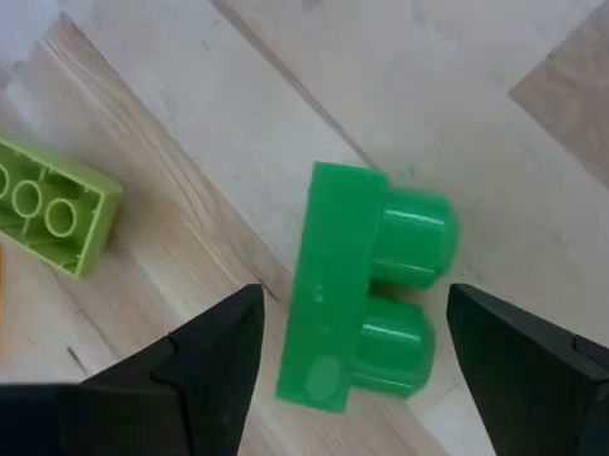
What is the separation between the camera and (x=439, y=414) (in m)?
0.126

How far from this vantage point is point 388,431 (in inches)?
5.18

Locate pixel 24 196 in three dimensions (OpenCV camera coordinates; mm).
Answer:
(-100, -11, 151)

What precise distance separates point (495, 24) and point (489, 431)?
11.1cm

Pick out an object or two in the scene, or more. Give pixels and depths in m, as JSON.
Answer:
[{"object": "green two-stud brick", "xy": [360, 298], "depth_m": 0.103}]

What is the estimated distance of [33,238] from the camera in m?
0.149

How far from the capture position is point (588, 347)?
6.8 cm

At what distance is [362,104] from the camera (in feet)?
0.431

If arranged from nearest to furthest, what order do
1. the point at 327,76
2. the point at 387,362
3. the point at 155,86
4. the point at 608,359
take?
the point at 608,359 → the point at 387,362 → the point at 327,76 → the point at 155,86

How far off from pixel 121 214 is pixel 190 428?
0.118 m

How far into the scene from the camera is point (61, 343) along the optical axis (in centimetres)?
17.2

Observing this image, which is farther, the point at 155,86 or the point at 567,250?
the point at 155,86

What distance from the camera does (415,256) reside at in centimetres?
10.3

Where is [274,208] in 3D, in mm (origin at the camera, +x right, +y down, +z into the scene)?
(-10, -7, 142)

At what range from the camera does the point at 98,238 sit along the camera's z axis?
5.55 inches

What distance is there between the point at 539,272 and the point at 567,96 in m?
0.051

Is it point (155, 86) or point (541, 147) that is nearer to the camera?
point (541, 147)

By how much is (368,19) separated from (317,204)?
69mm
